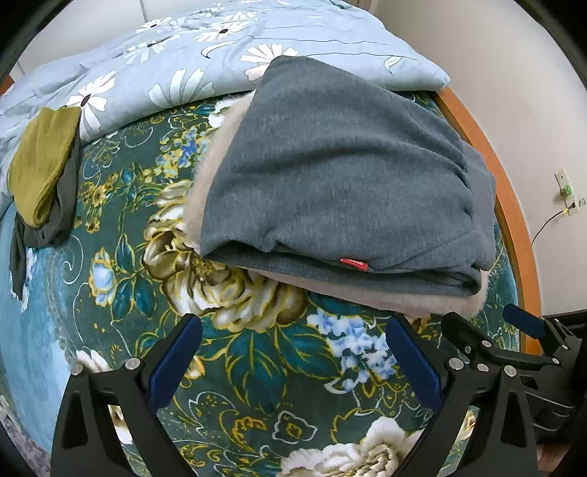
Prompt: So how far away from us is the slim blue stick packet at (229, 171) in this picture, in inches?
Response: This image doesn't seem to have a slim blue stick packet in it.

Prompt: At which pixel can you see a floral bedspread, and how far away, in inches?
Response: (257, 360), 8.7 inches

